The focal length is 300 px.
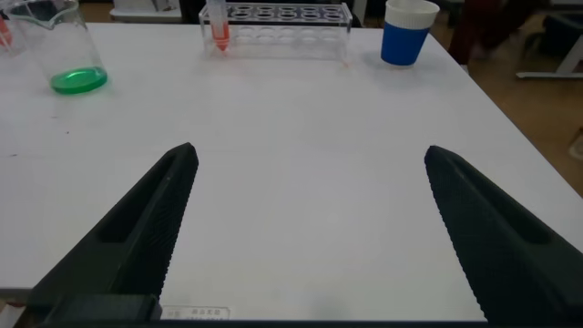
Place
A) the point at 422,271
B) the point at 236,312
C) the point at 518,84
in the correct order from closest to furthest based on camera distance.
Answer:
1. the point at 236,312
2. the point at 422,271
3. the point at 518,84

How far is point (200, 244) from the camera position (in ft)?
0.83

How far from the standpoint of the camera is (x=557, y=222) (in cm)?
27.3

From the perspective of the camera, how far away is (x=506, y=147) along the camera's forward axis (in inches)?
13.78

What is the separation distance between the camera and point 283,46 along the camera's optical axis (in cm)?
50.3

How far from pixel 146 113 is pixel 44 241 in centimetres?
19.4

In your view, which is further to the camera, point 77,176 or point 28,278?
point 77,176

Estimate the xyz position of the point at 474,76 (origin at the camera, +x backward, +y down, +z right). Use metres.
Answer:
(-2.006, -0.618, 1.265)

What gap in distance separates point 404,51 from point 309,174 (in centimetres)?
29.0

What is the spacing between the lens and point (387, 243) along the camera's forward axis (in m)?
0.26

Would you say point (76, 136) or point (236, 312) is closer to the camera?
point (236, 312)

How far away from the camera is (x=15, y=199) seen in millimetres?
281

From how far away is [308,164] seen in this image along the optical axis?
1.062 ft

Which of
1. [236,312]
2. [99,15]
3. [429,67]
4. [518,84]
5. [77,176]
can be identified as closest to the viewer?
[236,312]

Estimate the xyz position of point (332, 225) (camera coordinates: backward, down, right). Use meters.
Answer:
(-0.269, 0.053, 0.040)

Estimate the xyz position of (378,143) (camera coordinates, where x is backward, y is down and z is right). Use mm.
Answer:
(-351, -28, 106)

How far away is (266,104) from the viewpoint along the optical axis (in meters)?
0.41

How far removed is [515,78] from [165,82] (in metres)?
2.36

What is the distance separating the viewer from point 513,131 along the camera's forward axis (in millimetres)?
371

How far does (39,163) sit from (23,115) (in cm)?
11.6

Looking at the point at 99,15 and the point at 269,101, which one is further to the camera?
the point at 99,15

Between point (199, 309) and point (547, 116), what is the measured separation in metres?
2.16

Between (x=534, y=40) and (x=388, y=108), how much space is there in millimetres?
2870
